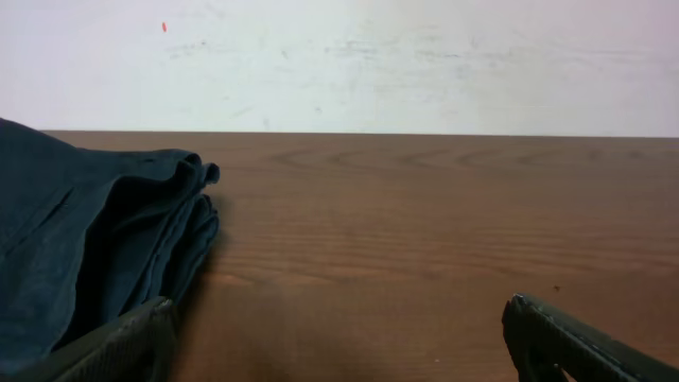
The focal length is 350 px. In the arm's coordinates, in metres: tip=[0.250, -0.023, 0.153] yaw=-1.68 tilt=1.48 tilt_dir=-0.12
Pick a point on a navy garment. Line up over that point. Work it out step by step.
Navy garment: at (109, 222)
Spot straight below the gripper: below the picture
Error right in the picture ≈ -0.141 m
Error up in the picture ≈ 0.108 m
Picture right, in the arm's axes = (cos(yaw), sin(yaw)) = (cos(-1.68), sin(-1.68)) = (-0.109, -0.994)
Picture up, in the arm's axes = (-sin(yaw), cos(yaw)) = (0.994, -0.109)
Move = error right × picture right + error up × picture up = -0.141 × (-0.109, -0.994) + 0.108 × (0.994, -0.109) = (0.123, 0.128) m
New position = tip + move = (0.250, -0.023) + (0.123, 0.128) = (0.373, 0.105) m
Length of the move = √(0.123² + 0.128²) = 0.178 m
Already lined up (within 0.02 m)? 0.178 ≥ 0.02, so no
